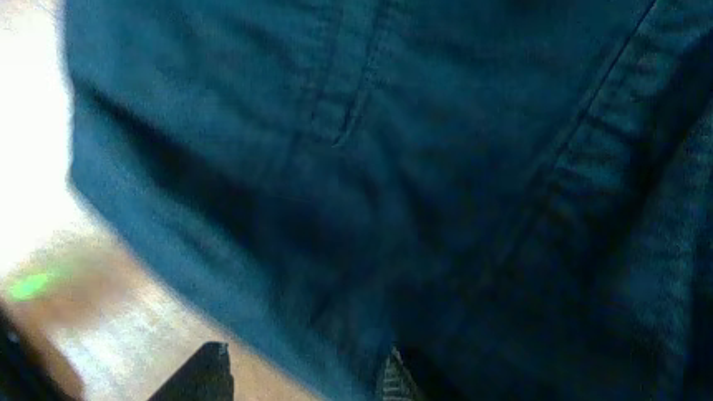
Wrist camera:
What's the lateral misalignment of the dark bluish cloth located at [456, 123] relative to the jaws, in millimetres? Right 46 mm.
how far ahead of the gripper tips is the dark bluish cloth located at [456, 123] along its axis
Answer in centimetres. 8.6 cm.
